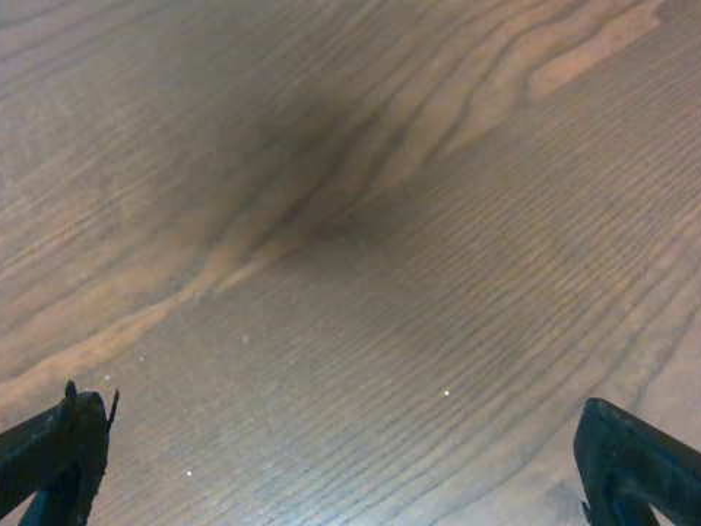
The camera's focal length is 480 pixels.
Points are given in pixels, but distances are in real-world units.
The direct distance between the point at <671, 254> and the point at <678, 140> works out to 7.1 centimetres.
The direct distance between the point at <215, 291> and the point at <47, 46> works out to 21.2 centimetres.
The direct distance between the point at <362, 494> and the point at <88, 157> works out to 25.8 centimetres.
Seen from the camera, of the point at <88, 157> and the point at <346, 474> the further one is the point at <88, 157>.
